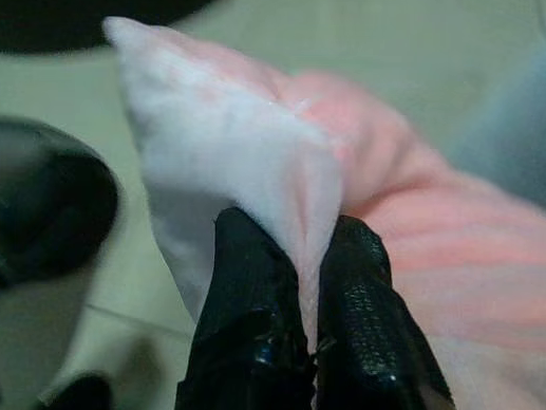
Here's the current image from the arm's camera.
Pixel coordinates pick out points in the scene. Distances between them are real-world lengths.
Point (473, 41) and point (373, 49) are 194 mm apart.
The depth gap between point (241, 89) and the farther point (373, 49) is 701 mm.
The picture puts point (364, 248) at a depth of 72 mm.
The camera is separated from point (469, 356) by 83 mm.
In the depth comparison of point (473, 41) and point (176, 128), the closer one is point (176, 128).
